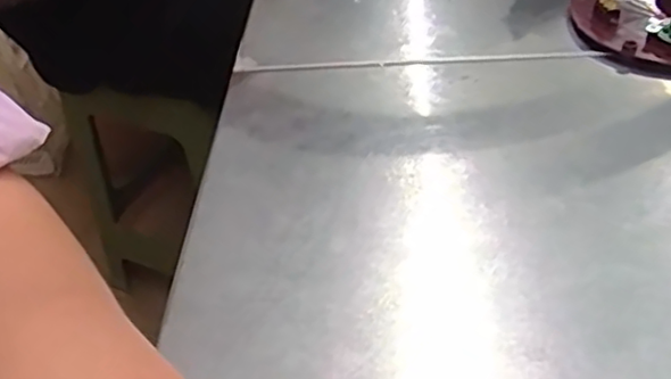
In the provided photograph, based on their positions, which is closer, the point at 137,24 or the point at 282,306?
the point at 282,306

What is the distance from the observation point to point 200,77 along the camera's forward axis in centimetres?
80.3

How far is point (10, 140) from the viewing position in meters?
0.28

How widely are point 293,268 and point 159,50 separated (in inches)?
22.52

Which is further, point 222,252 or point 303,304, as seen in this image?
point 222,252

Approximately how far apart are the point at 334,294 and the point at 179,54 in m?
0.58

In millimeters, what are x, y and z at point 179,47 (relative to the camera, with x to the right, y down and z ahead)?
(-176, -159, 793)

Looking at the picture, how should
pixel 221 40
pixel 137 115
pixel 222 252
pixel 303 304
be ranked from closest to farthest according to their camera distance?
pixel 303 304 < pixel 222 252 < pixel 221 40 < pixel 137 115

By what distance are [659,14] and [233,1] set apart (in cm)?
45.0

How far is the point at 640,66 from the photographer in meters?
0.39

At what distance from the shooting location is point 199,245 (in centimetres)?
31.5

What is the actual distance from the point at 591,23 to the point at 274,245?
0.799ft

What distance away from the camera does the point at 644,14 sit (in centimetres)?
41.8

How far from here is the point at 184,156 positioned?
3.202 feet

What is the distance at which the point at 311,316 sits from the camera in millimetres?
278

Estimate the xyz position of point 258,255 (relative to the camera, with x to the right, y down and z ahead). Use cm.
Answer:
(-3.4, 3.0, 30.9)

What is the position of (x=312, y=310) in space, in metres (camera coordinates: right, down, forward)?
(-0.010, 0.050, 0.280)

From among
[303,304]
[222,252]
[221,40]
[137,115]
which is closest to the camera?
[303,304]

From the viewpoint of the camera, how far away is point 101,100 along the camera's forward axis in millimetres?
972

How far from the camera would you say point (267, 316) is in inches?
11.14

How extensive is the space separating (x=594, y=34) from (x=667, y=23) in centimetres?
4.1
